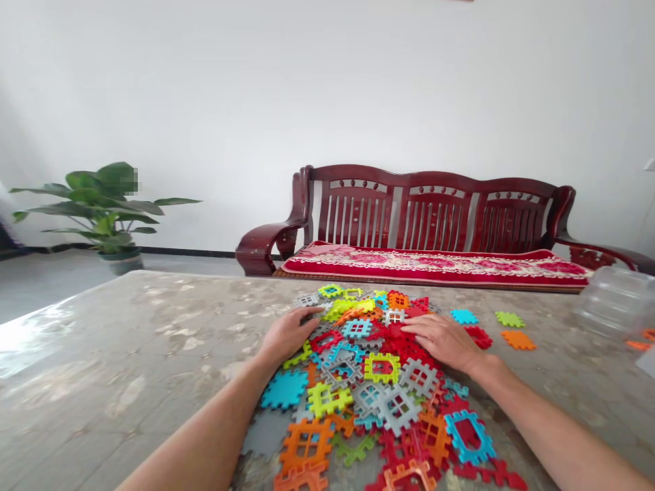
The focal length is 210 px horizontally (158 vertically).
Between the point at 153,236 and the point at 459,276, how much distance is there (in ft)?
6.08

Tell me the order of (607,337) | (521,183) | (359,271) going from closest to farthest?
1. (607,337)
2. (359,271)
3. (521,183)

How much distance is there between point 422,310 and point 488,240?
1.14 meters

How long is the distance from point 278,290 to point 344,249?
2.410ft

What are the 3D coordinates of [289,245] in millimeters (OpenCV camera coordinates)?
(-188, -1, 1246)

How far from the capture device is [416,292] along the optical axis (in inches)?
21.98

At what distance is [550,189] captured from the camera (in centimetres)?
105.3

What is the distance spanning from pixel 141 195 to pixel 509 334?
213.5 centimetres

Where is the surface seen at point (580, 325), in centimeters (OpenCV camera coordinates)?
(58.5, 25.4, 37.6)

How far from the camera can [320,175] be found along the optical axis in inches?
51.77

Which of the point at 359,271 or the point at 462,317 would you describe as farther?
the point at 359,271

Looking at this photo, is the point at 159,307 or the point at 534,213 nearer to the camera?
the point at 159,307

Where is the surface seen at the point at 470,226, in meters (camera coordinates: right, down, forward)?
(0.928, -0.167, 1.228)

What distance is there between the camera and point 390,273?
2.950 feet

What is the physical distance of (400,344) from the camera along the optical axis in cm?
37.7

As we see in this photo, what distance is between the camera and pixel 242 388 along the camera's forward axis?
303 millimetres

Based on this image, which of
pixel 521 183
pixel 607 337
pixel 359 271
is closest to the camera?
pixel 607 337

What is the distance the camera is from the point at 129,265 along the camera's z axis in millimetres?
1852

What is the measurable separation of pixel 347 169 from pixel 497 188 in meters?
0.95

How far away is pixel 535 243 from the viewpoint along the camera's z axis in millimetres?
1160

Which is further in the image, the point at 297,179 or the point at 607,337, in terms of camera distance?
the point at 297,179

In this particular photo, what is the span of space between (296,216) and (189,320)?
96.3 centimetres

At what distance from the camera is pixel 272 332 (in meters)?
0.40
